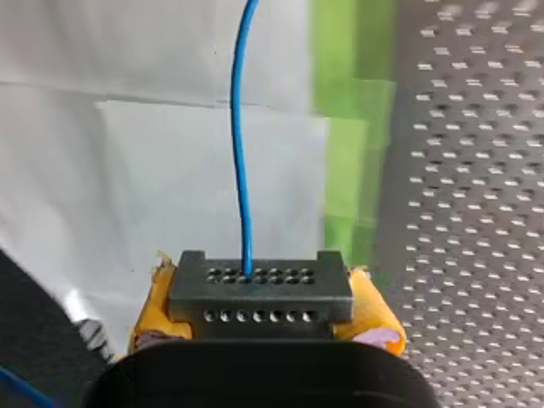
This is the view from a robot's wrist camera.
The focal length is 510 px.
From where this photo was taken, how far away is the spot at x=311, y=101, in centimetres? That's 35.9cm.
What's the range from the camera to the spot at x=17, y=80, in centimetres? 43.7cm.
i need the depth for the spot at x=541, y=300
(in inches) The spot at x=541, y=300 sits about 15.5in away.
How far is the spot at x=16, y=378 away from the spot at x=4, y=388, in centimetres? About 1.4cm, straight-line.
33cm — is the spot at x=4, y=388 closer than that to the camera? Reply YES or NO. NO.
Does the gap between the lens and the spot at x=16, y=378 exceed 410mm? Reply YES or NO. YES.
